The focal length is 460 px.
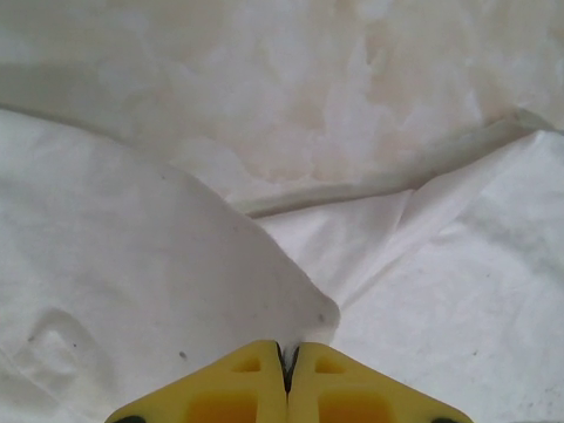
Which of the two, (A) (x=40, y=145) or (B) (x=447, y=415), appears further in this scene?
(A) (x=40, y=145)

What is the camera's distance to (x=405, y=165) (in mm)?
249

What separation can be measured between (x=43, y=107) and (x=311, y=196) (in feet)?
0.394

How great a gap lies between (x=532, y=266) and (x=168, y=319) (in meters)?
0.254

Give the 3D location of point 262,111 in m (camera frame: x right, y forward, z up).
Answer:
(-0.009, 0.205, 0.044)

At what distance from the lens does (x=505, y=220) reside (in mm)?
295

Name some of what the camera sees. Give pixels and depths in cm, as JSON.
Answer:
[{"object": "t-shirt", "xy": [151, 266], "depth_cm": 18.6}]

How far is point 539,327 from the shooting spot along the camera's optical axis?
1.087ft

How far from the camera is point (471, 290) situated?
0.288 meters

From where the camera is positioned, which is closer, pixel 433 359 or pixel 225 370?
pixel 225 370

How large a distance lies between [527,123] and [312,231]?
0.172 meters

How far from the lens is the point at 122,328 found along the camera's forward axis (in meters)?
0.184

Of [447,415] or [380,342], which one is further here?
[380,342]

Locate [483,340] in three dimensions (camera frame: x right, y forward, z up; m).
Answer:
(0.133, 0.303, -0.085)

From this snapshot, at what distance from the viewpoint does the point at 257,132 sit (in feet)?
0.673

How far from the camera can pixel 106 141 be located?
6.84 inches

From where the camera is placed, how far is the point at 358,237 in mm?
229

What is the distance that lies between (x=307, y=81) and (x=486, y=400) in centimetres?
25.1
